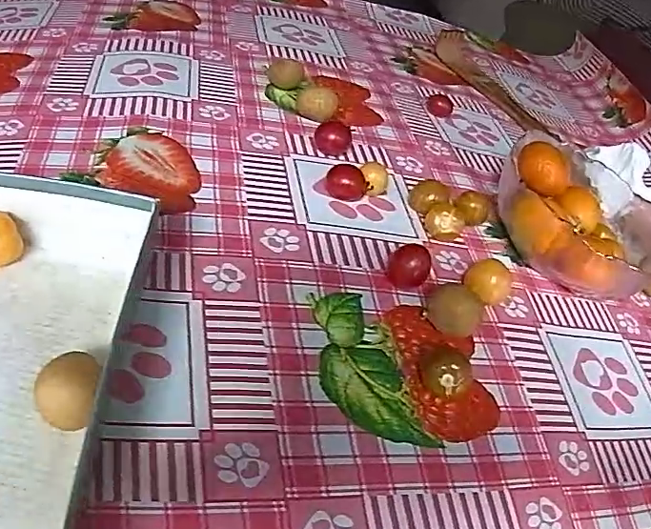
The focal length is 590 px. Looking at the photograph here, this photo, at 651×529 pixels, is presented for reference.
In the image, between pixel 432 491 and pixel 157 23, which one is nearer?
pixel 432 491

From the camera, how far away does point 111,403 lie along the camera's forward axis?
0.205 metres

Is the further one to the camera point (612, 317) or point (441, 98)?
point (441, 98)

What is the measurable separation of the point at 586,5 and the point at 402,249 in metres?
1.463

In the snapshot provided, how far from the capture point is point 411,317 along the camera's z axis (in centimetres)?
28.4

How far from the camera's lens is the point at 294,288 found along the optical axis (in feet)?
0.901

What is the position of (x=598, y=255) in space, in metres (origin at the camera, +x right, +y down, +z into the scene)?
(0.148, -0.011, 0.299)

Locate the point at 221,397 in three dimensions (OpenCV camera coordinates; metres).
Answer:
(-0.040, 0.051, 0.221)

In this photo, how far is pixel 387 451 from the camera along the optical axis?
22.4 centimetres

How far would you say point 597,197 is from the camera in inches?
15.84

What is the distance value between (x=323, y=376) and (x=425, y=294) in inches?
3.35

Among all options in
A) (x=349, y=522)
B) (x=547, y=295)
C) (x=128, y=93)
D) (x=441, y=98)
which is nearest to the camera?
(x=349, y=522)

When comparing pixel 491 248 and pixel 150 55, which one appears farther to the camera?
pixel 150 55

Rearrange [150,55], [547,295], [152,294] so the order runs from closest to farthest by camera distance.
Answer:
[152,294] < [547,295] < [150,55]

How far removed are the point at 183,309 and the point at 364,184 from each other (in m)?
0.134

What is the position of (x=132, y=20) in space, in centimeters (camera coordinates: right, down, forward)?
(-15.8, -21.7, 45.6)

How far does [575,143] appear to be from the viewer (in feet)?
1.761

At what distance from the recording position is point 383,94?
1.524 ft

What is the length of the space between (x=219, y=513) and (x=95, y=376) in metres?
0.064

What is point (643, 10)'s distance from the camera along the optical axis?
1.465 m

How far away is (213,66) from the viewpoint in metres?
0.424

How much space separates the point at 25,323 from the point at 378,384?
0.150 metres
